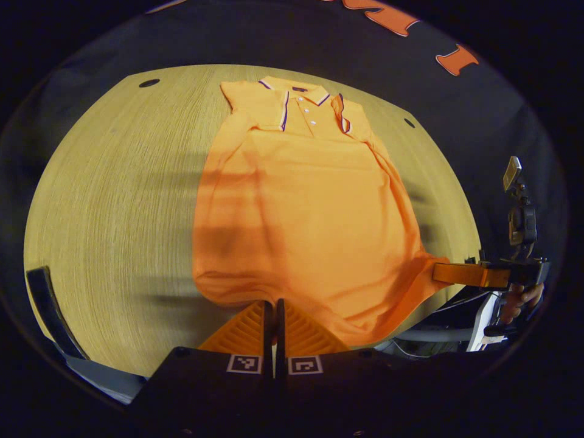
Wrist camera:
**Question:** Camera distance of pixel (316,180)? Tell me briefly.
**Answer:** Pixel (316,180) lies at roughly 25.8 centimetres from the camera.

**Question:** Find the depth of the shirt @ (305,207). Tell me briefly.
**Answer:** The shirt @ (305,207) appears at a camera distance of 23.5 centimetres.

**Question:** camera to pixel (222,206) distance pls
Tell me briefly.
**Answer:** The camera is separated from pixel (222,206) by 20.3 centimetres.

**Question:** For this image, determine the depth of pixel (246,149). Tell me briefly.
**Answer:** Measured from the camera, pixel (246,149) is 24.5 centimetres away.

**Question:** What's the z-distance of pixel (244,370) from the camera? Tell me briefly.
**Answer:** The depth at pixel (244,370) is 5.3 centimetres.

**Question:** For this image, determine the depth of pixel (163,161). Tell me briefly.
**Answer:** Pixel (163,161) sits 20.4 centimetres from the camera.

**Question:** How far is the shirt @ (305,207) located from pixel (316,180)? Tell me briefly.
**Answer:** Straight-line distance, the shirt @ (305,207) to pixel (316,180): 5.1 centimetres.

